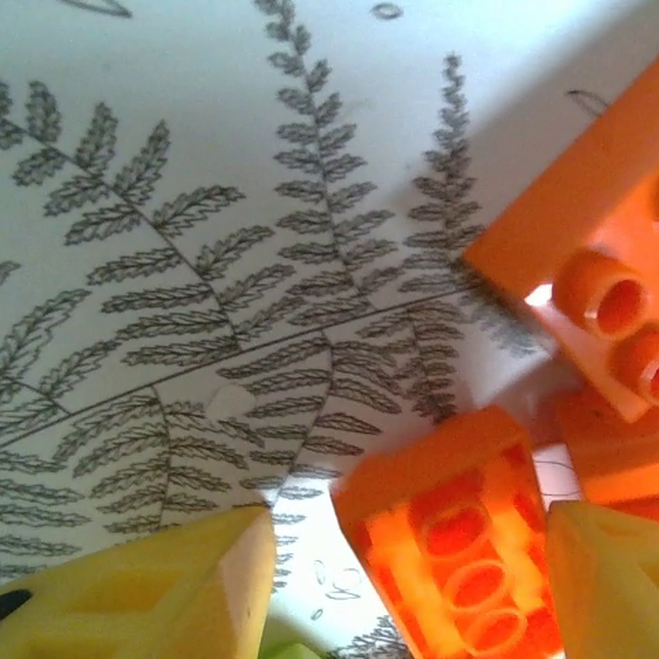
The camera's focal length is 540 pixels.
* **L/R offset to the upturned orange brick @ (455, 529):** right by 7 millimeters
